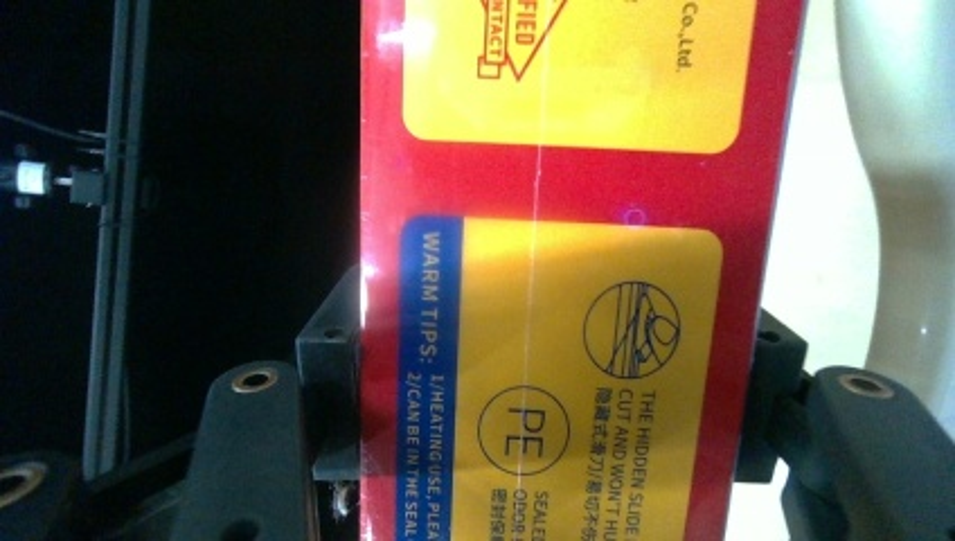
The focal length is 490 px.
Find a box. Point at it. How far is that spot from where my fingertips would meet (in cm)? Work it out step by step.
Where the fingertips would meet: pixel (515, 298), depth ≈ 11.2 cm
Box: pixel (575, 118), depth ≈ 6.2 cm
Forward = object depth - fingertip depth = 6.2 - 11.2 = -5.0 cm
Right of the fingertips ≈ 0.4 cm
Down from the fingertips ≈ -2.6 cm
Straight-line distance = √(forward² + right² + down²) = √((-5.0)² + 0.4² + (-2.6)²) = 5.6 cm
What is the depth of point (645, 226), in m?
0.065
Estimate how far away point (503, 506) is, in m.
0.075
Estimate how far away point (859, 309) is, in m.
0.215
